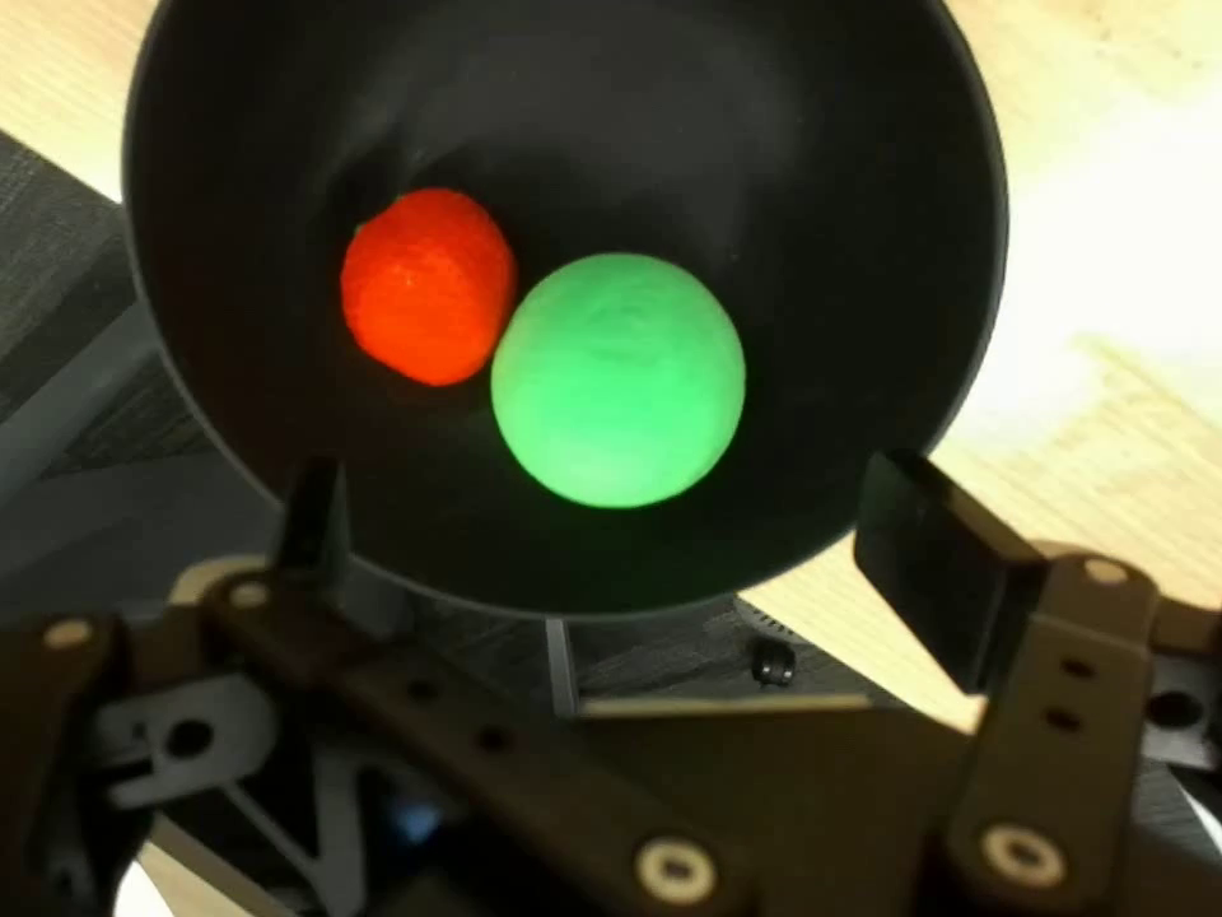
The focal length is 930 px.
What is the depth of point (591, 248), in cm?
23.7
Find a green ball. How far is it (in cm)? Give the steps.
Position in the image: (618, 371)
Opposite edges: (565, 497), (675, 266)
Apparent span = √((675 − 565)² + (497 − 266)²) = 256 px
Real span ≈ 5.5 cm
Depth = focal length × real span / apparent span = 930 × 5.5 / 256 = 20.0 cm
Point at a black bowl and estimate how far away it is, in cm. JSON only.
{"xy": [749, 138], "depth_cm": 21.4}
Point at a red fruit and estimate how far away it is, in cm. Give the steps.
Position in the image: (425, 282)
Opposite edges: (388, 364), (471, 199)
Apparent span = √((471 − 388)² + (364 − 199)²) = 185 px
Real span ≈ 4.3 cm
Depth = focal length × real span / apparent span = 930 × 4.3 / 185 = 21.6 cm
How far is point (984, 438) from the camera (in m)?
0.246
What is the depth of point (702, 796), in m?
0.085
